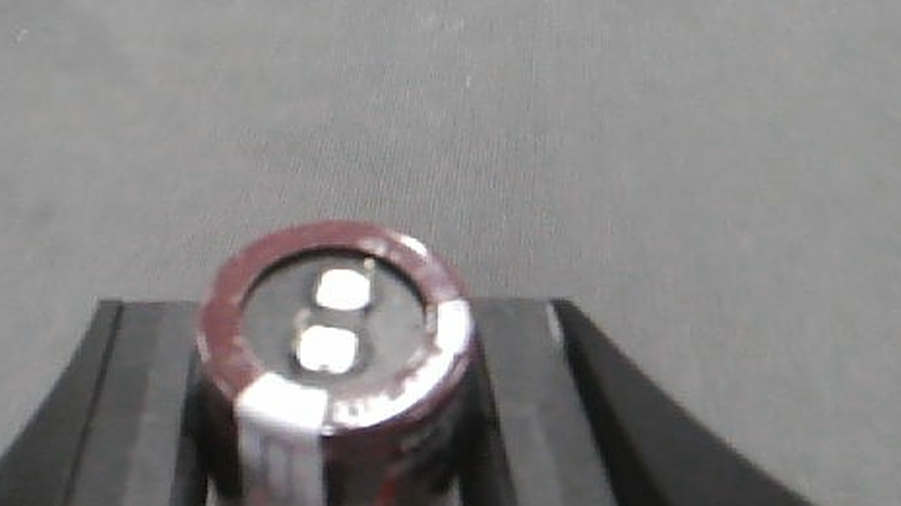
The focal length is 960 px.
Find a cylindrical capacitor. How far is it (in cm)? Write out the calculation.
Pixel: (336, 324)
Edge pixels: (208, 413), (460, 413)
Size in pixels = 460 - 208 = 252 px
Real size ≈ 2.5 cm
Depth = focal length × real size / size in pixels = 960 × 2.5 / 252 = 9.5 cm
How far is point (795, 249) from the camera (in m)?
0.472
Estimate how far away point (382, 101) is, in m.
0.537
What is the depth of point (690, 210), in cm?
48.8
